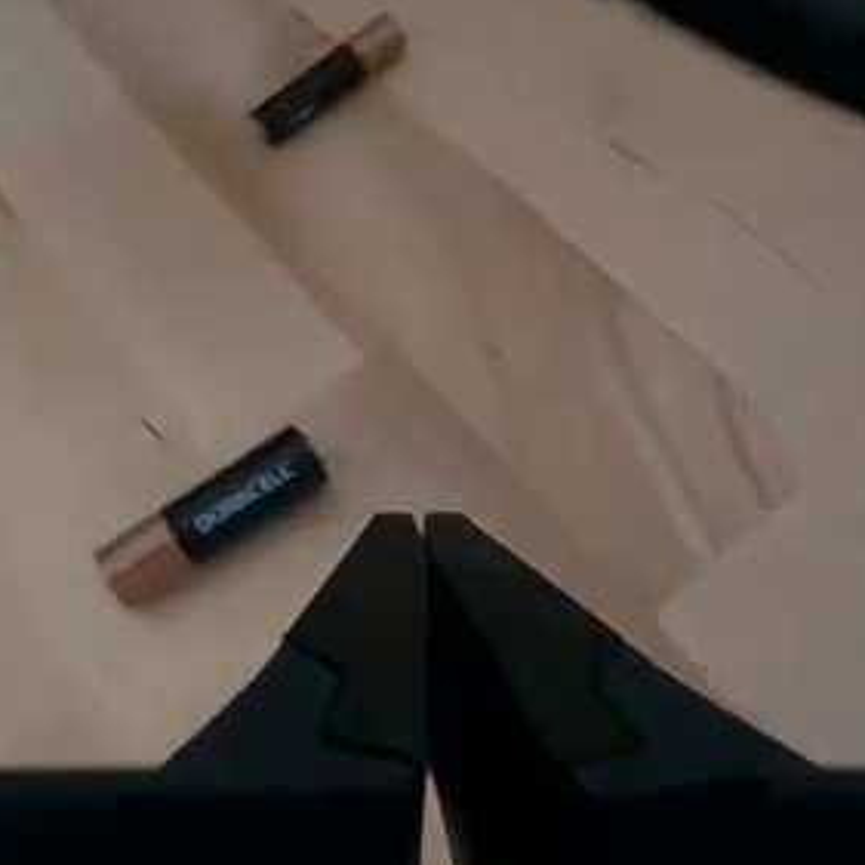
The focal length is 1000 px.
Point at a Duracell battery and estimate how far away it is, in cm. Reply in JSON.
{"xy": [146, 561], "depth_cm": 20.3}
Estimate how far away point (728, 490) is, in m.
0.192
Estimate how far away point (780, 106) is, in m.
0.225
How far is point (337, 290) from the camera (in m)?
0.227
